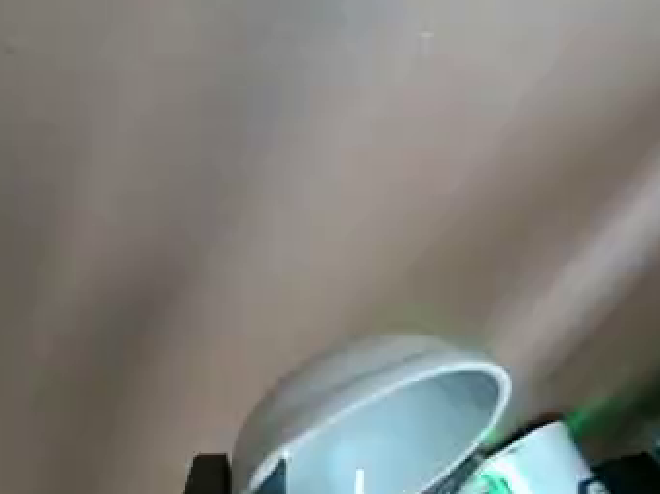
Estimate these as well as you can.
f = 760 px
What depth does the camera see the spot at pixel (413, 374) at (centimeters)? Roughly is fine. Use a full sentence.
From the lens, the spot at pixel (413, 374) is about 13 centimeters away.
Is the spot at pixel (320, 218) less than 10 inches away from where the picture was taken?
no
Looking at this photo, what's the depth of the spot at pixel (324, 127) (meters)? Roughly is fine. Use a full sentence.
Measured from the camera, the spot at pixel (324, 127) is 0.42 meters away.
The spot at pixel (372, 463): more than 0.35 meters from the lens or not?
no
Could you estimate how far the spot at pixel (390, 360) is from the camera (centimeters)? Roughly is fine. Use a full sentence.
From the lens, the spot at pixel (390, 360) is about 14 centimeters away.
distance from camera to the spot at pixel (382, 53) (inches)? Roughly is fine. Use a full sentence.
The distance from the camera to the spot at pixel (382, 53) is 16 inches.
